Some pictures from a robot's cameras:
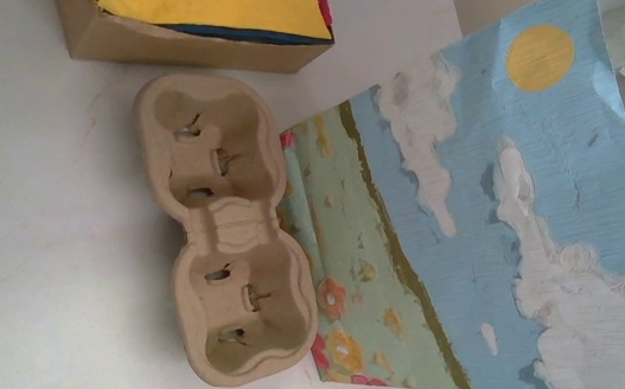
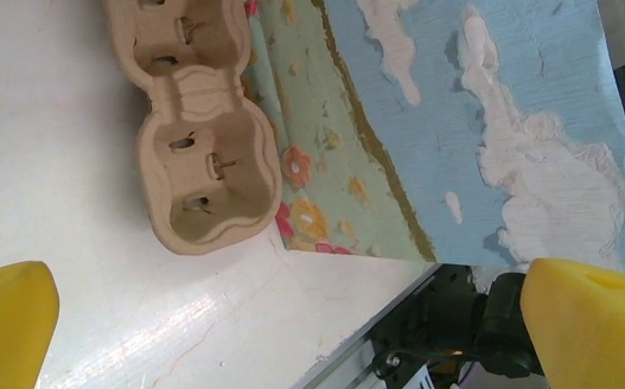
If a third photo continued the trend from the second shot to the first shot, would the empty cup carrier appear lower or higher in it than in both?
lower
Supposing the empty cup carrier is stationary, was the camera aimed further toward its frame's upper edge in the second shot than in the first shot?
no
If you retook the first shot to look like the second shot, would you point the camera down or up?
down
